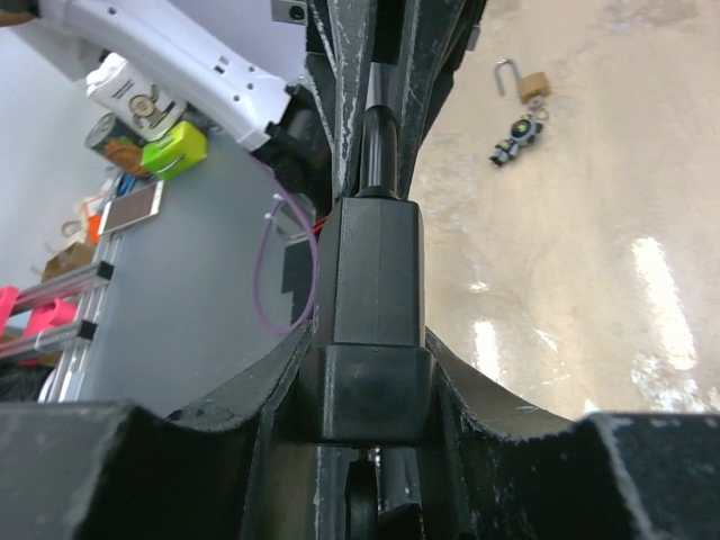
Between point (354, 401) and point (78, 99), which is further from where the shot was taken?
point (78, 99)
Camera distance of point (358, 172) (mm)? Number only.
125
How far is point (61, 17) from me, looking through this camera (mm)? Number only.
343
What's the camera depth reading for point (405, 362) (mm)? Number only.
97
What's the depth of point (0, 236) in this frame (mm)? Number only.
2060
